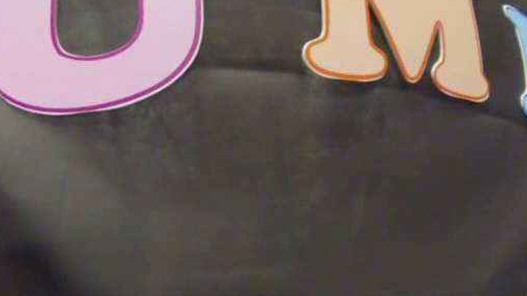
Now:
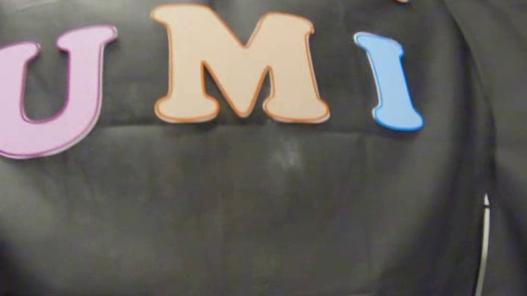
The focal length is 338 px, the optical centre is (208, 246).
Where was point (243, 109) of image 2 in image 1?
[413, 72]
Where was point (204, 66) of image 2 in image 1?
[369, 4]
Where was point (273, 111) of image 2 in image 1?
[440, 81]
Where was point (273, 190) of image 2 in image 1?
[424, 181]
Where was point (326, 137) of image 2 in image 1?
[479, 121]
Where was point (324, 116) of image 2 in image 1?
[484, 95]
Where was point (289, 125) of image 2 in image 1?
[450, 100]
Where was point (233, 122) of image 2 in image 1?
[395, 87]
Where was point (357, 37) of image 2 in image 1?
[506, 9]
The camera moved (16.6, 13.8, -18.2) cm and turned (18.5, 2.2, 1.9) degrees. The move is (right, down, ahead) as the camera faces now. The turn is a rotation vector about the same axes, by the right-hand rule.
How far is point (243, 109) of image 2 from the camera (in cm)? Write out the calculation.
Same point in image 1: (413, 72)
Lens distortion: too large to triangulate
Estimated depth ~ 56.0 cm
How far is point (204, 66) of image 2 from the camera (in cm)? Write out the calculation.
Same point in image 1: (369, 4)
Lens distortion: too large to triangulate
Estimated depth ~ 52.8 cm
